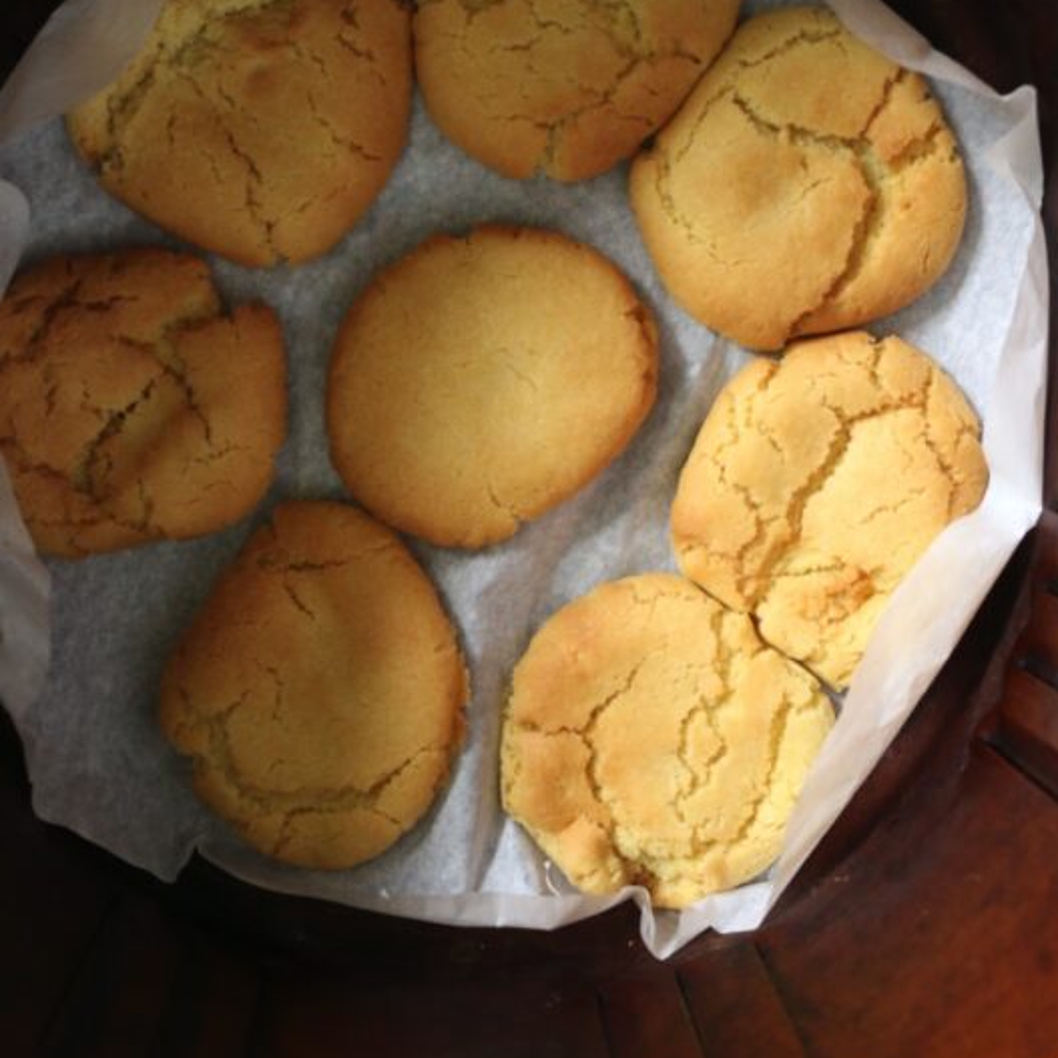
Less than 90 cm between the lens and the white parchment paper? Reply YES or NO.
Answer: YES
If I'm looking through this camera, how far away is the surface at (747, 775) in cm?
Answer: about 44.7 cm
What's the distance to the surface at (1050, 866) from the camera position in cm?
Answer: about 41.7 cm
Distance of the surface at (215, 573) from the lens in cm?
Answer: about 45.1 cm
